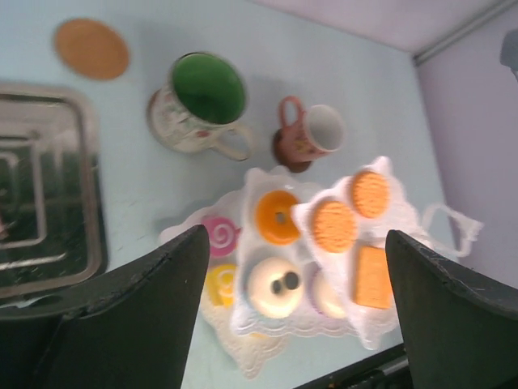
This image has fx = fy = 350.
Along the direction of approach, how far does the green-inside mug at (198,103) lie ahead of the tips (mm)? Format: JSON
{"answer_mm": 353}

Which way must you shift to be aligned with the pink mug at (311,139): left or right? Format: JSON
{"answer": "right"}

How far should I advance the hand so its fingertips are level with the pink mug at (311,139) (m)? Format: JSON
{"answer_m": 0.326}

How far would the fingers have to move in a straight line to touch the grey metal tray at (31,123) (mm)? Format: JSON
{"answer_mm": 446}

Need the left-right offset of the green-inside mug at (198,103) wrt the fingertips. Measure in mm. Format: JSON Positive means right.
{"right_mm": -147}

